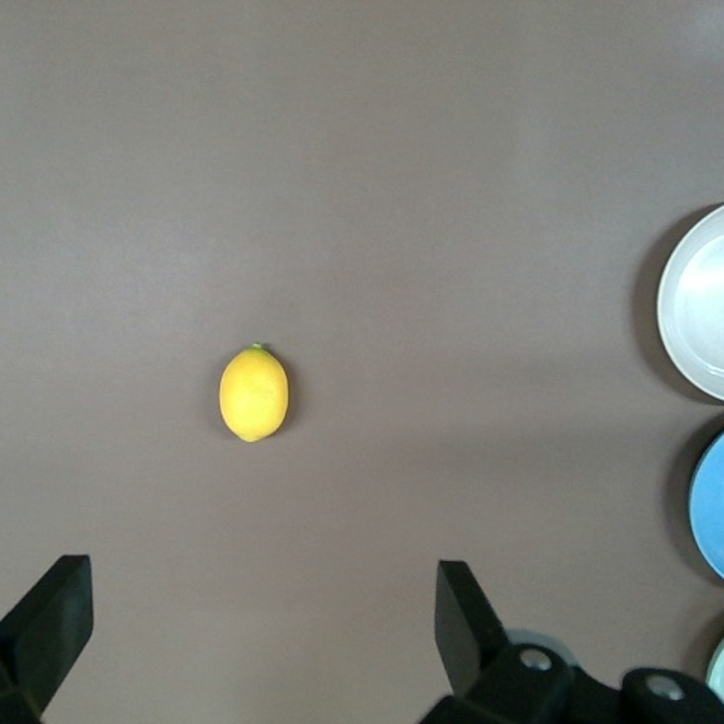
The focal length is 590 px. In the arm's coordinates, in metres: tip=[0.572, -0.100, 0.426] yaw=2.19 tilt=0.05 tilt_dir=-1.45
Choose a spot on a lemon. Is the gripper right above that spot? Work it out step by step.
Lemon: at (255, 377)
Where the gripper would land: (312, 404)
Gap right in the image ≈ -0.050 m
Gap up in the image ≈ 0.031 m
Image right, in the arm's axes = (cos(yaw), sin(yaw)) = (cos(2.19), sin(2.19)) = (-0.580, 0.814)
Image up, in the arm's axes = (-sin(yaw), cos(yaw)) = (-0.814, -0.580)
Move = gap right × image right + gap up × image up = -0.050 × (-0.580, 0.814) + 0.031 × (-0.814, -0.580) = (0.004, -0.059) m
New position = tip + move = (0.572, -0.100) + (0.004, -0.059) = (0.576, -0.159) m
Distance to move = √(0.004² + (-0.059)²) = 0.059 m
Lined up (within 0.02 m)? 0.059 ≥ 0.02, so no
